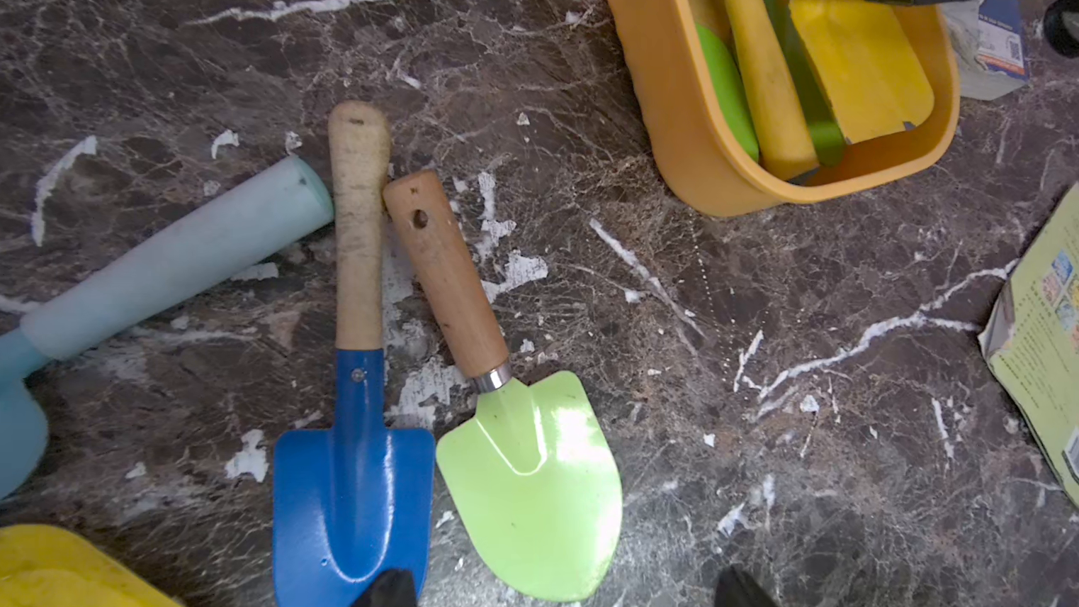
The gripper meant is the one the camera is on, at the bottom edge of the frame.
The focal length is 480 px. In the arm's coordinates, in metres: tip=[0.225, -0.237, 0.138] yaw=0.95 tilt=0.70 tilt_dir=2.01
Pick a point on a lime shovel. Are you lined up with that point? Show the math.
Lime shovel: pixel (529, 466)
Where the gripper would land if lowered straight down: (458, 485)
Offset right in the picture ≈ 0.032 m
Offset up in the picture ≈ 0.005 m
Picture right, in the arm's axes = (cos(yaw), sin(yaw)) = (cos(0.95), sin(0.95)) = (0.582, 0.813)
Picture up, in the arm's axes = (-sin(yaw), cos(yaw)) = (-0.813, 0.582)
Move = offset right × picture right + offset up × picture up = 0.032 × (0.582, 0.813) + 0.005 × (-0.813, 0.582) = (0.015, 0.029) m
Goal = tip + move = (0.225, -0.237) + (0.015, 0.029) = (0.240, -0.208) m
Distance to move = √(0.015² + 0.029²) = 0.033 m
Lined up (within 0.02 m)? 0.033 ≥ 0.02, so no
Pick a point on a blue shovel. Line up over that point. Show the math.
Blue shovel: pixel (354, 473)
Where the gripper would land if lowered straight down: (458, 485)
Offset right in the picture ≈ -0.042 m
Offset up in the picture ≈ 0.007 m
Picture right, in the arm's axes = (cos(yaw), sin(yaw)) = (cos(0.95), sin(0.95)) = (0.582, 0.813)
Picture up, in the arm's axes = (-sin(yaw), cos(yaw)) = (-0.813, 0.582)
Move = offset right × picture right + offset up × picture up = -0.042 × (0.582, 0.813) + 0.007 × (-0.813, 0.582) = (-0.030, -0.030) m
Goal = tip + move = (0.225, -0.237) + (-0.030, -0.030) = (0.195, -0.267) m
Distance to move = √((-0.030)² + (-0.030)²) = 0.042 m
Already lined up (within 0.02 m)? 0.042 ≥ 0.02, so no
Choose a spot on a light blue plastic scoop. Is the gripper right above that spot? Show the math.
Light blue plastic scoop: pixel (151, 283)
Where the gripper would land if lowered straight down: (458, 485)
Offset right in the picture ≈ -0.110 m
Offset up in the picture ≈ 0.073 m
Picture right, in the arm's axes = (cos(yaw), sin(yaw)) = (cos(0.95), sin(0.95)) = (0.582, 0.813)
Picture up, in the arm's axes = (-sin(yaw), cos(yaw)) = (-0.813, 0.582)
Move = offset right × picture right + offset up × picture up = -0.110 × (0.582, 0.813) + 0.073 × (-0.813, 0.582) = (-0.123, -0.047) m
Goal = tip + move = (0.225, -0.237) + (-0.123, -0.047) = (0.102, -0.284) m
Distance to move = √((-0.123)² + (-0.047)²) = 0.132 m
Lined up (within 0.02 m)? 0.132 ≥ 0.02, so no
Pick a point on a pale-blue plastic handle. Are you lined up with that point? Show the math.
Pale-blue plastic handle: pixel (278, 207)
Where the gripper would land if lowered straight down: (458, 485)
Offset right in the picture ≈ -0.070 m
Offset up in the picture ≈ 0.100 m
Picture right, in the arm's axes = (cos(yaw), sin(yaw)) = (cos(0.95), sin(0.95)) = (0.582, 0.813)
Picture up, in the arm's axes = (-sin(yaw), cos(yaw)) = (-0.813, 0.582)
Move = offset right × picture right + offset up × picture up = -0.070 × (0.582, 0.813) + 0.100 × (-0.813, 0.582) = (-0.122, 0.001) m
Goal = tip + move = (0.225, -0.237) + (-0.122, 0.001) = (0.103, -0.236) m
Distance to move = √((-0.122)² + 0.001²) = 0.122 m
Lined up (within 0.02 m)? 0.122 ≥ 0.02, so no
